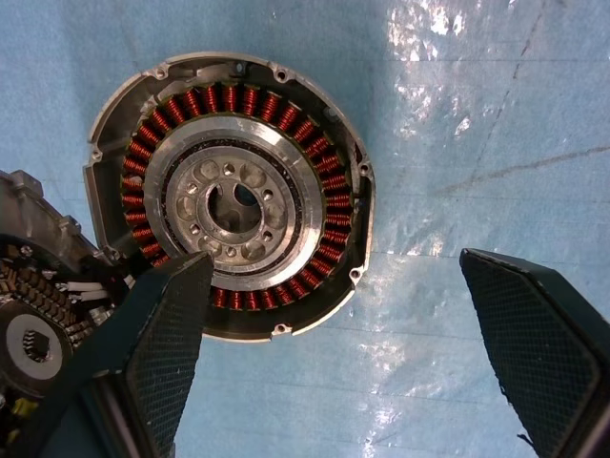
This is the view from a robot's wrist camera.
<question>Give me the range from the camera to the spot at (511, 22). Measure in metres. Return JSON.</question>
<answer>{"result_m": 0.116}</answer>
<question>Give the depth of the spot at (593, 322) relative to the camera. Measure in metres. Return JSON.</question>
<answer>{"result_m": 0.063}</answer>
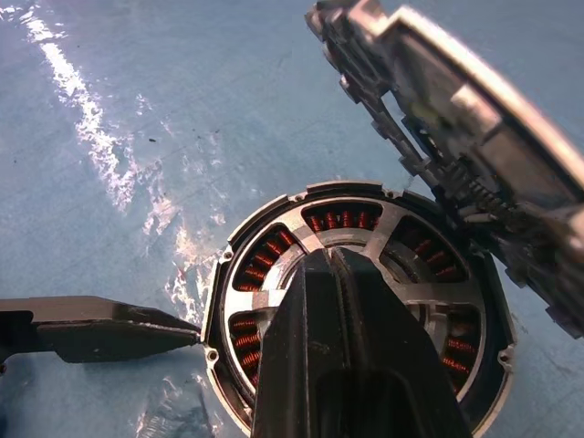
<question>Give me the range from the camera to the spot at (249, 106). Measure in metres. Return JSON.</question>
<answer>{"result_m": 0.225}</answer>
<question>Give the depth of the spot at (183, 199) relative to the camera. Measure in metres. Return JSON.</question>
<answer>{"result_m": 0.187}</answer>
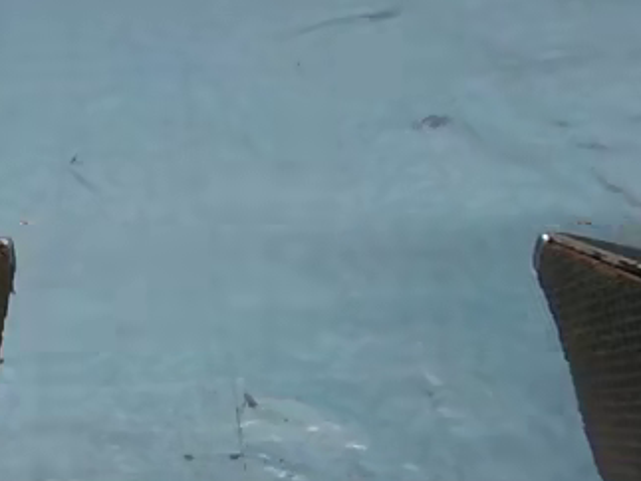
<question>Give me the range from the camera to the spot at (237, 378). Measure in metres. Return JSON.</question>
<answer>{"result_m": 0.190}</answer>
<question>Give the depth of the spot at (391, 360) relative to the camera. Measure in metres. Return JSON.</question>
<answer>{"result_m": 0.198}</answer>
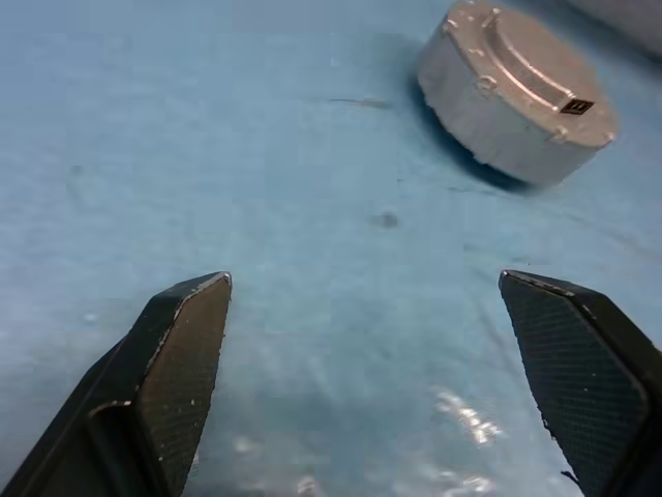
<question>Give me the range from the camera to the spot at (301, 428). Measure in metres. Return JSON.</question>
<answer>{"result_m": 0.103}</answer>
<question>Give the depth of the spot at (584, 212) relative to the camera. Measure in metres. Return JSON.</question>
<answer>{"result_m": 0.212}</answer>
